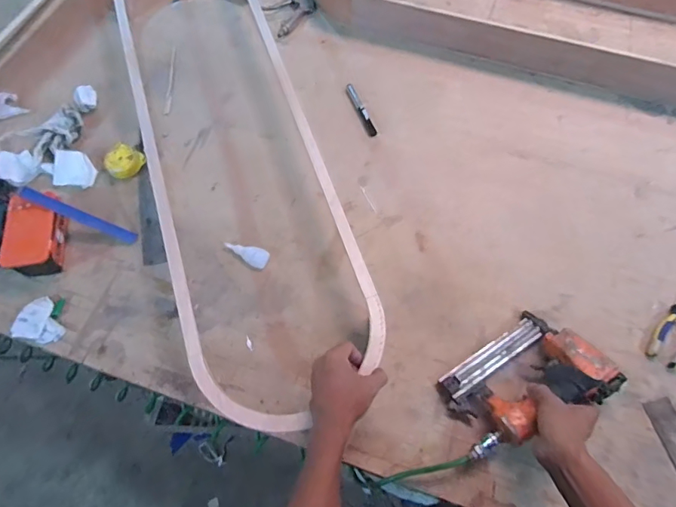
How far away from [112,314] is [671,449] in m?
0.911

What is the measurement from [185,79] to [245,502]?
46.34 inches

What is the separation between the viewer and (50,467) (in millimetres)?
1408

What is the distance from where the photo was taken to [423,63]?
110.3cm

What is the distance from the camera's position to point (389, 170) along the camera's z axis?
3.101 ft

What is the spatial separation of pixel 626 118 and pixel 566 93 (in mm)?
133

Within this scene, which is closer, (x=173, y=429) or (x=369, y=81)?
(x=369, y=81)

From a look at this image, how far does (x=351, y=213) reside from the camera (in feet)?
2.914

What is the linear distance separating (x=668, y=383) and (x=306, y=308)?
1.937 ft

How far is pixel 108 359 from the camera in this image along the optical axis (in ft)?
2.490

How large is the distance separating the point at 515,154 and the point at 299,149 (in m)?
0.454

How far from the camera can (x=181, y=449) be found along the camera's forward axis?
141.3cm

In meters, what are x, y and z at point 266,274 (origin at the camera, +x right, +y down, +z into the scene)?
(-0.129, 0.037, 0.840)

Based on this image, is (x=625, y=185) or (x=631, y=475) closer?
(x=631, y=475)

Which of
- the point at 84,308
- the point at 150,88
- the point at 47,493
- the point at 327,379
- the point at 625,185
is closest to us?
the point at 327,379

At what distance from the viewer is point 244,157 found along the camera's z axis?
37.48 inches

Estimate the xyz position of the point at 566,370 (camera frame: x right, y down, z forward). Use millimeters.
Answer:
(348, 178, 720)

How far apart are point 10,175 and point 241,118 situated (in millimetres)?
459

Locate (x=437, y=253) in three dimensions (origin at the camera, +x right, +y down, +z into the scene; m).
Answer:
(0.181, -0.001, 0.850)

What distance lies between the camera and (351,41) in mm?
1100

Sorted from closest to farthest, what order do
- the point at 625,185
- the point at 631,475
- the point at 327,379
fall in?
1. the point at 327,379
2. the point at 631,475
3. the point at 625,185

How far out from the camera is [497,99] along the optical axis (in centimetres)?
105.5

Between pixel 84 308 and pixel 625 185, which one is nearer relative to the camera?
pixel 84 308
